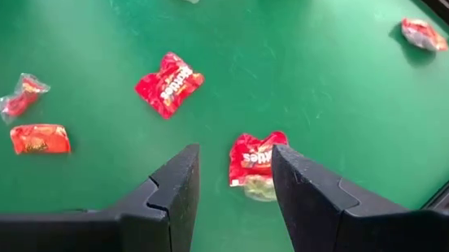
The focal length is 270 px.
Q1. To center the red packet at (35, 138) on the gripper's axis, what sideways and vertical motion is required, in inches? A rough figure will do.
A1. left by 10 / down by 4

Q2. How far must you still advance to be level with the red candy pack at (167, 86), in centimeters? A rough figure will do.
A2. 26

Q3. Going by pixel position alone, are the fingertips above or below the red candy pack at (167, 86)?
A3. below

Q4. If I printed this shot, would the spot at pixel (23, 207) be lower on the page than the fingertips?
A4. yes

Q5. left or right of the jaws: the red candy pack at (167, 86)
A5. left

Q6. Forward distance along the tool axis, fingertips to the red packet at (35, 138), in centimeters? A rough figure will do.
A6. 21

